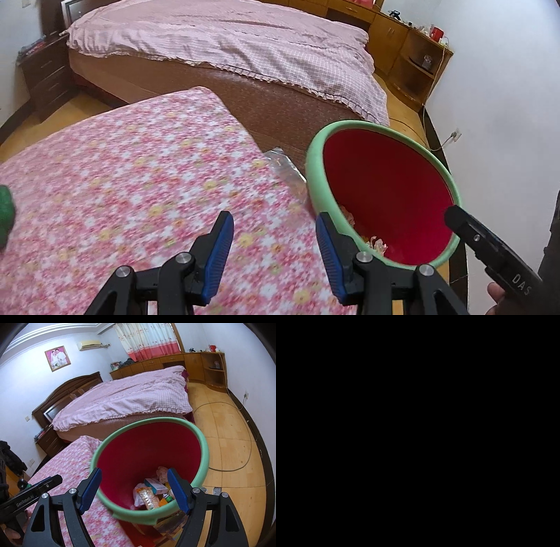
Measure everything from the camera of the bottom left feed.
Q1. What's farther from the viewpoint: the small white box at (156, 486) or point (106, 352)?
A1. point (106, 352)

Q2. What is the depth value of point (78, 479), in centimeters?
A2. 22.9 centimeters

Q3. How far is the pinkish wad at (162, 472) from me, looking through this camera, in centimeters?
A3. 36.8 centimeters

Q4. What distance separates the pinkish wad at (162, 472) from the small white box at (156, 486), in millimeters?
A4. 58 millimeters

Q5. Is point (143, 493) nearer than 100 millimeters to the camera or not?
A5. no

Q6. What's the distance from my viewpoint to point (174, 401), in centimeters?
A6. 52.1 centimeters

